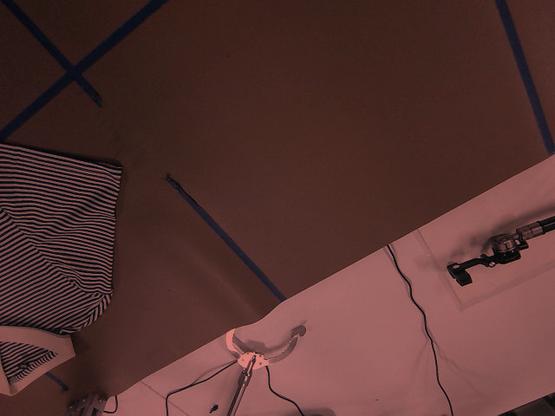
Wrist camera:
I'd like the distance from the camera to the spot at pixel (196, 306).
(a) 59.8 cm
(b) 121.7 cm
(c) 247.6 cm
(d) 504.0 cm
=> a
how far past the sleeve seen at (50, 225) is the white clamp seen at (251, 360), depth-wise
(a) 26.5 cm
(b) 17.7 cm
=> a
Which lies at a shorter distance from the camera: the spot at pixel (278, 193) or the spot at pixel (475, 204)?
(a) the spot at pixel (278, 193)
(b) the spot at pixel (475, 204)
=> a
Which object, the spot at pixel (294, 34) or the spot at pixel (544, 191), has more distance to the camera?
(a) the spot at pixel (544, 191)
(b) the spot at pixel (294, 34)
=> a
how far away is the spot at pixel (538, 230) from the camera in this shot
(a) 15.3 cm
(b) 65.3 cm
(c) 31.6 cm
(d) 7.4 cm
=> b
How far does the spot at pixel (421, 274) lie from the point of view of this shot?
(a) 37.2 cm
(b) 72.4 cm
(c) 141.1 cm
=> b
